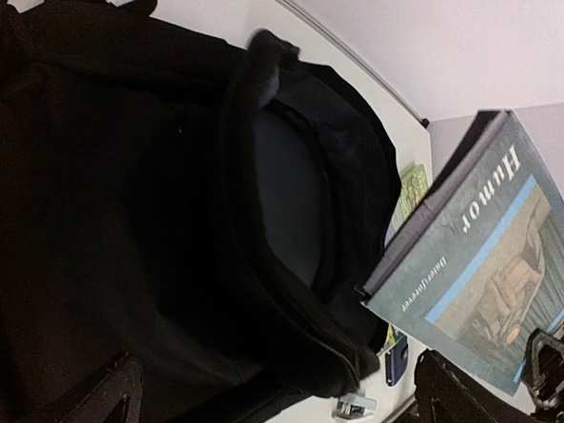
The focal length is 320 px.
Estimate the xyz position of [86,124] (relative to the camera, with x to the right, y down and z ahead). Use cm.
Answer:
(-12.1, -5.3, 17.0)

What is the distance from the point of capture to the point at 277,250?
0.332 m

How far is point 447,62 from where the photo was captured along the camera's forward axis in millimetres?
553

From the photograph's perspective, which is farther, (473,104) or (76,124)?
(473,104)

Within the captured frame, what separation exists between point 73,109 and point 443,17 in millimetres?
541

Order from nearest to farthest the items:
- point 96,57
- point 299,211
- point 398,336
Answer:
point 96,57
point 299,211
point 398,336

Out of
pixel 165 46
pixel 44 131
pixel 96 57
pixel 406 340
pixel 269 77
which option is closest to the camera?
pixel 269 77

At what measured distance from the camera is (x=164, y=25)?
22.6cm

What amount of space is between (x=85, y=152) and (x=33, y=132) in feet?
0.116

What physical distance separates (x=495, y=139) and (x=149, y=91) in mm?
246

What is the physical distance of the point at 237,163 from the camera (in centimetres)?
10.9

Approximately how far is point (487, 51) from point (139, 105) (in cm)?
61.7

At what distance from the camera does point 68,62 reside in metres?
0.160

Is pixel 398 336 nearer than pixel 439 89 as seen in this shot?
Yes

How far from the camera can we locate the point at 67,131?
0.528ft

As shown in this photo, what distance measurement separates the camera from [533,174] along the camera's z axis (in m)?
0.196

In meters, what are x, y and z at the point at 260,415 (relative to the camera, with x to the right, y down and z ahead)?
(-0.017, 0.157, 0.215)

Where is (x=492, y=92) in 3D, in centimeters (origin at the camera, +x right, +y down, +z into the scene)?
(50.7, -28.4, 63.1)

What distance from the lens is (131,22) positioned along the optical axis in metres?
0.201

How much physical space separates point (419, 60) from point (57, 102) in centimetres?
62.9

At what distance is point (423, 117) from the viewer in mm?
837

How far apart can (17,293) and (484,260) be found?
0.307 m

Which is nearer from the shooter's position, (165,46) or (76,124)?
(76,124)
